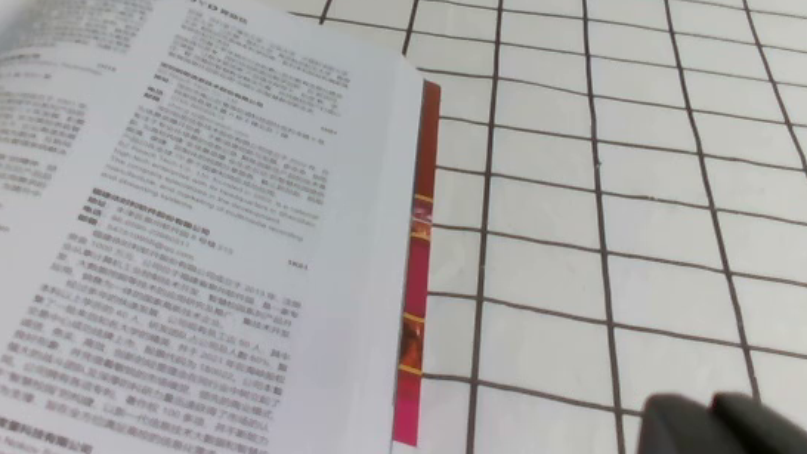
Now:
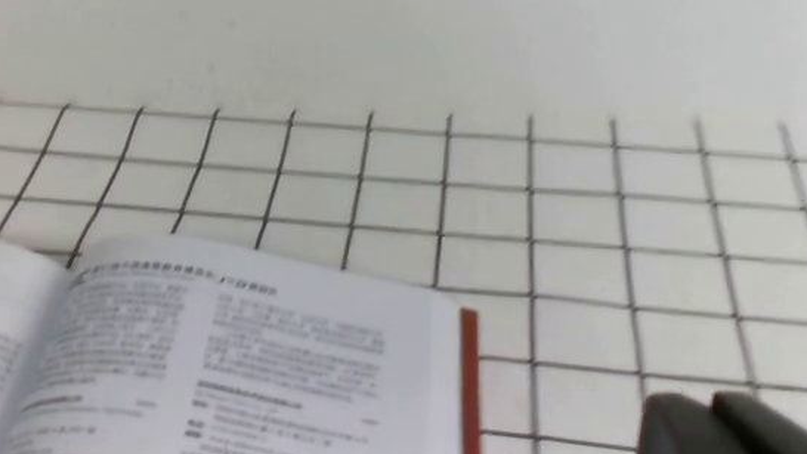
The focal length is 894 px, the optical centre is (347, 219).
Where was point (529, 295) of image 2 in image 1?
[493, 77]
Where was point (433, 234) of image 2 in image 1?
[403, 30]
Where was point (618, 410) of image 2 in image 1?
[572, 161]
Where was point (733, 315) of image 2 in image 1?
[688, 109]
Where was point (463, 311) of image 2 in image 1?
[427, 82]
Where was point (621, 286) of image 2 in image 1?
[581, 80]
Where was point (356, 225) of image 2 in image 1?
[328, 18]
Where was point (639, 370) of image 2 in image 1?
[593, 137]
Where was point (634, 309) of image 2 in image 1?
[592, 96]
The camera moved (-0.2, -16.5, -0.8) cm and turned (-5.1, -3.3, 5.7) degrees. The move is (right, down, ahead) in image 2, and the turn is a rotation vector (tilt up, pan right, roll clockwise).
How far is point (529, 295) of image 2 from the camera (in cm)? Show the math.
Match in image 1: (493, 77)
Lens distortion: small
Without the rotation = (493, 77) rotated by (5.1, 3.3, -5.7) degrees = (530, -25)
Parallax in y = -25 − 295 = -320 px
Pixels from centre = -25 − 219 = -244 px
Depth = (focal length × move down − pixels from centre × move ahead) / parallax = (894 × (-16.5) − (-244) × (-0.8)) / (-320) = (-14751 − 195.2) / (-320) = -14946.2 / (-320) = 46.7 cm
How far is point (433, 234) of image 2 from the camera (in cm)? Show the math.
Match in image 1: (403, 30)
Lens distortion: small
Without the rotation = (403, 30) rotated by (5.1, 3.3, -5.7) degrees = (433, -63)
Parallax in y = -63 − 234 = -297 px
Pixels from centre = -63 − 219 = -282 px
Depth = (focal length × move down − pixels from centre × move ahead) / parallax = (894 × (-16.5) − (-282) × (-0.8)) / (-297) = (-14751 − 225.6) / (-297) = -14976.6 / (-297) = 50.4 cm
